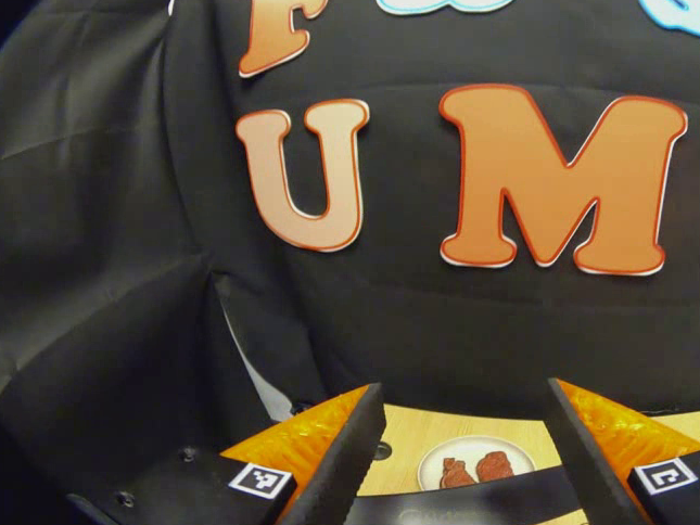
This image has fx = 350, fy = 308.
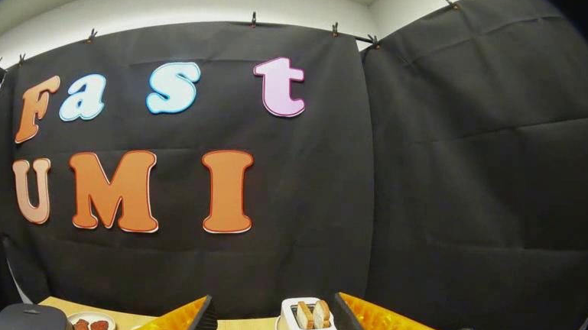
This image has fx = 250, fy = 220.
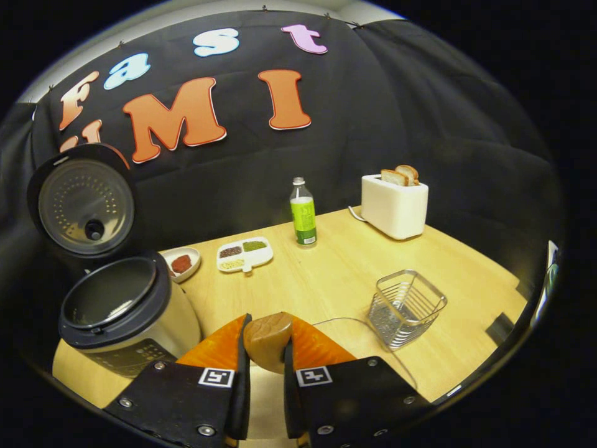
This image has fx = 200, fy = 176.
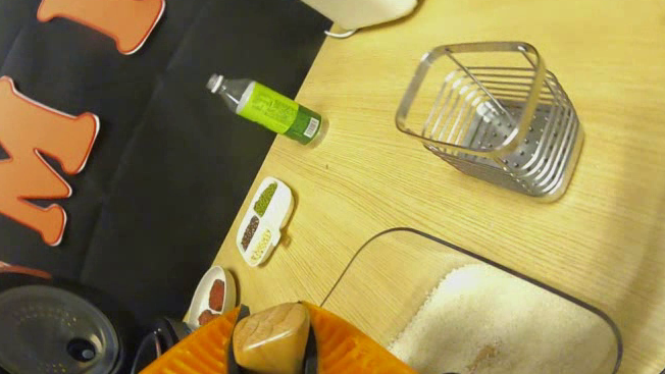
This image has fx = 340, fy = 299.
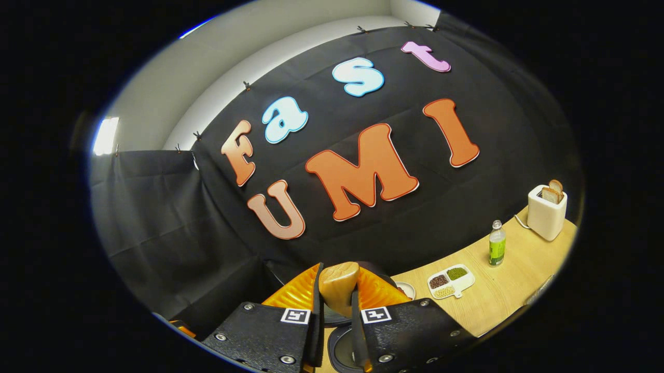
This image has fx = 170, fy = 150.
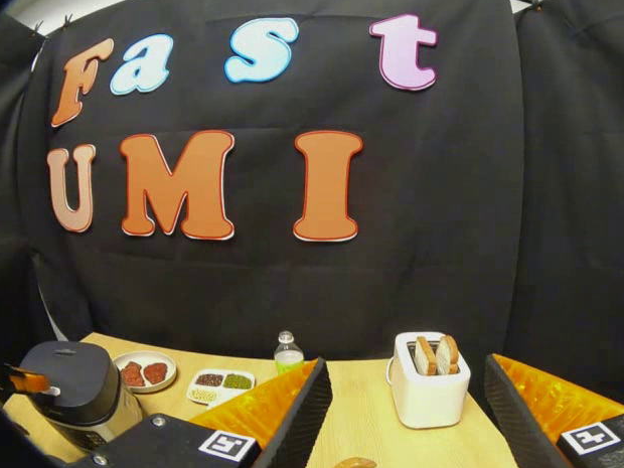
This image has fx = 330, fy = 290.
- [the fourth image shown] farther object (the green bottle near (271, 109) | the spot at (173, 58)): The spot at (173, 58).
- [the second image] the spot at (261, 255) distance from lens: 79.8 centimetres.
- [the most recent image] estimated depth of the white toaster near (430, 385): 46.5 centimetres.
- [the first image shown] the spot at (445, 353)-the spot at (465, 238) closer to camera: The spot at (465, 238).
